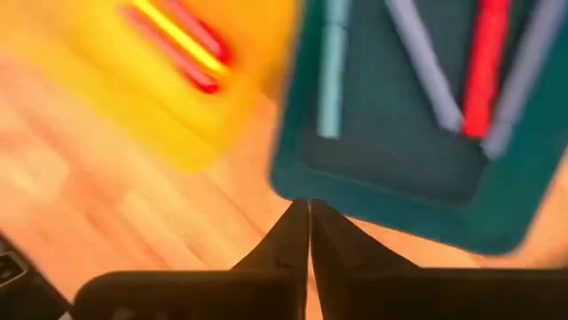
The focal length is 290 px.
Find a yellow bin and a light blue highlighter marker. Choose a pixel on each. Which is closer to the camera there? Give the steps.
Yellow bin: pixel (72, 36), depth ≈ 32.6 cm
Light blue highlighter marker: pixel (328, 127), depth ≈ 26.7 cm
Comparison: 26.7 < 32.6
Closer to the camera: light blue highlighter marker
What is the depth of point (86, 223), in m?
0.39
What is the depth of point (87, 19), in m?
0.32
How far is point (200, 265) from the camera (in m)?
0.36
